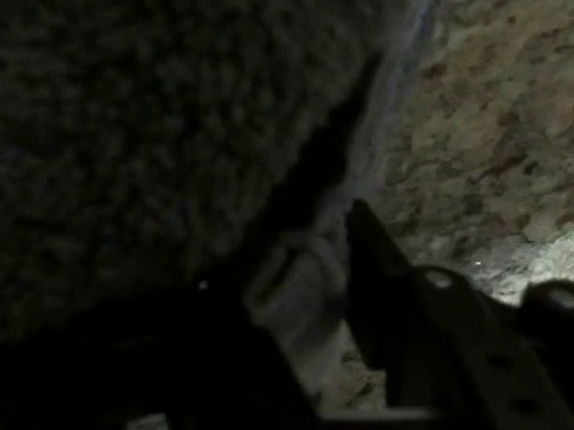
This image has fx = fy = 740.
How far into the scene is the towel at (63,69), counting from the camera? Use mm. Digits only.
92
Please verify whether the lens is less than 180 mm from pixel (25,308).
Yes.
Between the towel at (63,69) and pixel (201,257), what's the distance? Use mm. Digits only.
32
